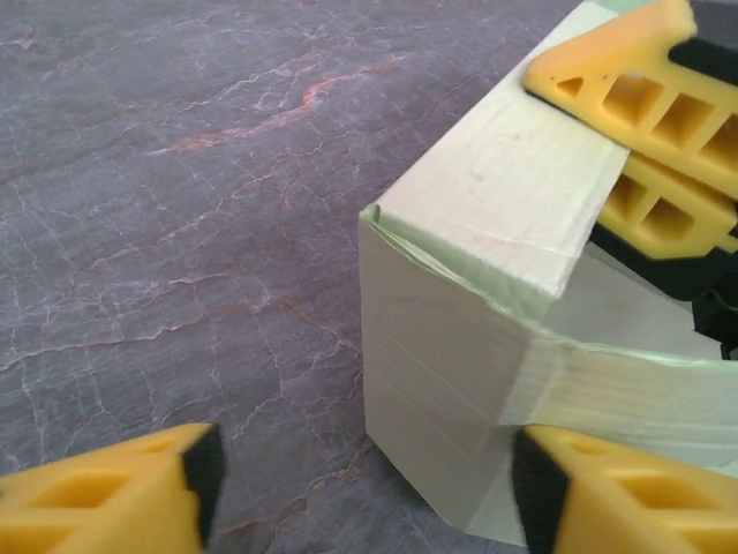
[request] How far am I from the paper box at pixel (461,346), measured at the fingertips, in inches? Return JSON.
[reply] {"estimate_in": 1.1}
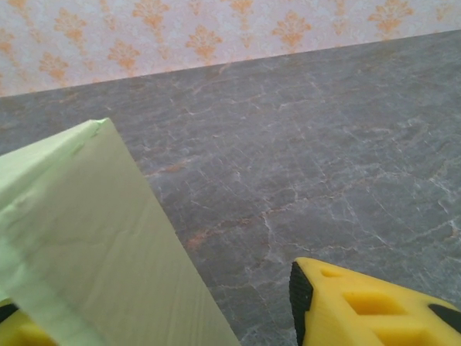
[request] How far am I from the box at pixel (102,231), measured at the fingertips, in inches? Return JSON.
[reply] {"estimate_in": 1.8}
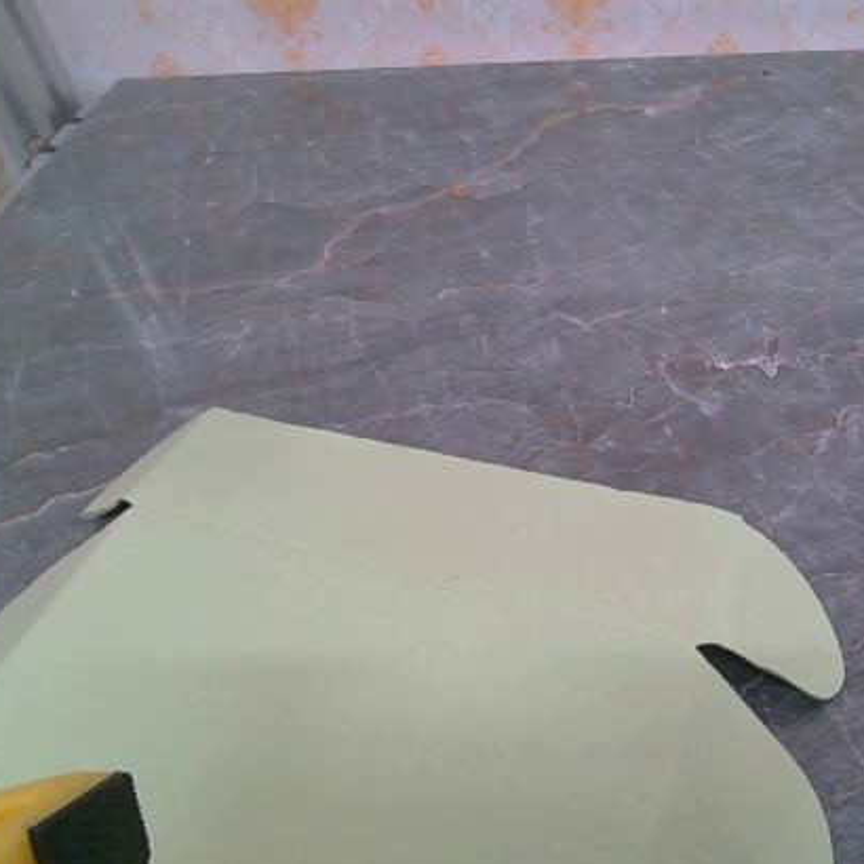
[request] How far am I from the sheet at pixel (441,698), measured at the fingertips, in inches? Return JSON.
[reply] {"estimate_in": 3.7}
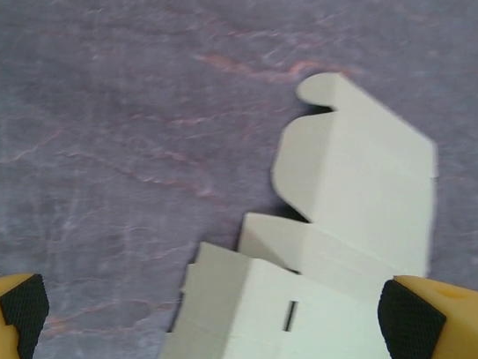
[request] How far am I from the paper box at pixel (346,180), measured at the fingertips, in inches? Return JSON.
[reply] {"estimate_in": 8.8}
